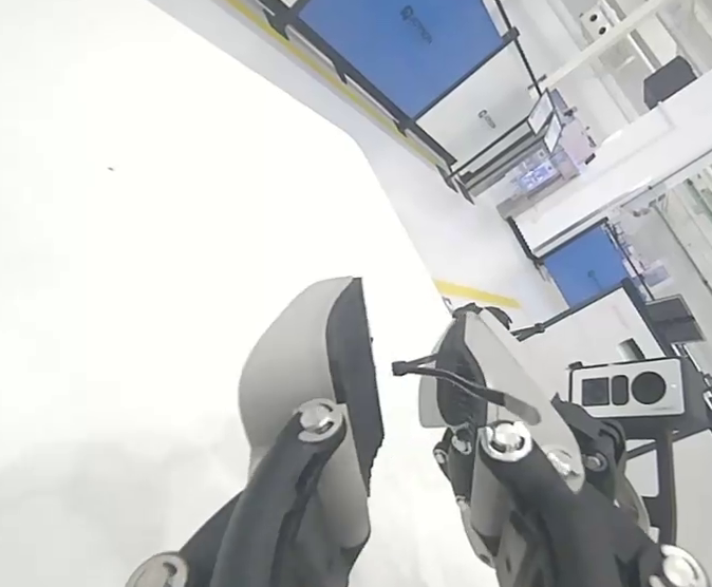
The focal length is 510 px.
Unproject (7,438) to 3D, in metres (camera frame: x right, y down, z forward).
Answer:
(-0.127, 0.054, 0.190)

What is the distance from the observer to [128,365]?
24.3cm

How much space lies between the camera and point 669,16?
4.165m

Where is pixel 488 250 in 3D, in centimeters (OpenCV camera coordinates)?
(97.9, -30.9, 340.1)

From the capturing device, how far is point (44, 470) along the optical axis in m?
0.192

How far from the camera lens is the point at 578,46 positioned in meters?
4.575

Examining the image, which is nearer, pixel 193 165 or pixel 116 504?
pixel 116 504

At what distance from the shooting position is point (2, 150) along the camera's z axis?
258mm

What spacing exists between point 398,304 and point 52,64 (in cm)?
33.8

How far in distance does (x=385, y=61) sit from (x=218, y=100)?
2.551 metres

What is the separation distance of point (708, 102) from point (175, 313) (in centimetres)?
391.8

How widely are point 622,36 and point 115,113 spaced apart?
201.13 inches

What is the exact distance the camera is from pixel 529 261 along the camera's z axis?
407.7 centimetres

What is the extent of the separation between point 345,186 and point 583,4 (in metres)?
5.390

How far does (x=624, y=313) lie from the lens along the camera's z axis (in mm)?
876

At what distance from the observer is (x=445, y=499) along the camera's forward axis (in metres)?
0.383

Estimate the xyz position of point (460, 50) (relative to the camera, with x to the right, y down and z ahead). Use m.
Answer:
(0.608, -1.394, 2.749)

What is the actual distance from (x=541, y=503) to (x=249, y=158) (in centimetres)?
41.2

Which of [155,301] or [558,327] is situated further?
[558,327]

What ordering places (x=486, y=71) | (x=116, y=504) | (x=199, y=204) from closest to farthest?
(x=116, y=504), (x=199, y=204), (x=486, y=71)

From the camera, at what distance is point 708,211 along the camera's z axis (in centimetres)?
424.6

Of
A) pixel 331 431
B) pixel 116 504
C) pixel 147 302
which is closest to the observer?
pixel 331 431

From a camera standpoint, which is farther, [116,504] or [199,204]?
[199,204]
